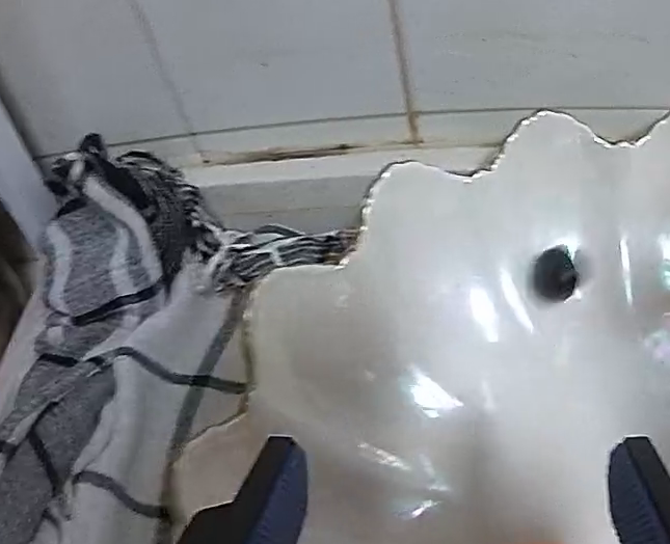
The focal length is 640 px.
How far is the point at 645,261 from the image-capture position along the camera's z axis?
22.7cm

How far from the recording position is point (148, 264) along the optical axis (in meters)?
0.275

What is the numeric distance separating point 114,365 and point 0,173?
0.107m

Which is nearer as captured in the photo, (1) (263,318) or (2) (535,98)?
(1) (263,318)

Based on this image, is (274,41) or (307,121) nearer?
(274,41)

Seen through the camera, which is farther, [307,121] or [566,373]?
[307,121]

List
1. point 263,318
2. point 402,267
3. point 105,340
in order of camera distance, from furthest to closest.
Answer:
point 105,340 → point 402,267 → point 263,318

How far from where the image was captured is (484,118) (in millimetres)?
263

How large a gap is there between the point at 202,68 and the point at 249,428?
16.4 centimetres

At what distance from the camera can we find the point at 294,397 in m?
0.192

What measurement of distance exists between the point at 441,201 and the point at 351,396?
0.248 feet

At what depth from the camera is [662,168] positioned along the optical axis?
8.78 inches

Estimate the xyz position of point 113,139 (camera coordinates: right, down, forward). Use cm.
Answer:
(-11.5, -6.6, 30.8)

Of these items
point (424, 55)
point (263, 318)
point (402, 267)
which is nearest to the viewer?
point (263, 318)

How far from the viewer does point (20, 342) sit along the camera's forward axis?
28.0cm

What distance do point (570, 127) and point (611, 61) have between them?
35 mm

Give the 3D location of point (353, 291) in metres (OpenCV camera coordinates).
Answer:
(0.006, 0.006, 0.210)

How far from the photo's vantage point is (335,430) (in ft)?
0.642

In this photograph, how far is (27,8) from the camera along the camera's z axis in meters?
0.254

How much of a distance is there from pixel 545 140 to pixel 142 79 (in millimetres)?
180

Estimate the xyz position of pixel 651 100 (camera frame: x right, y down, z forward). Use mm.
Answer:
(130, -74, 236)

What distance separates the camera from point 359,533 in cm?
18.4

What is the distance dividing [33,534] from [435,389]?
174mm
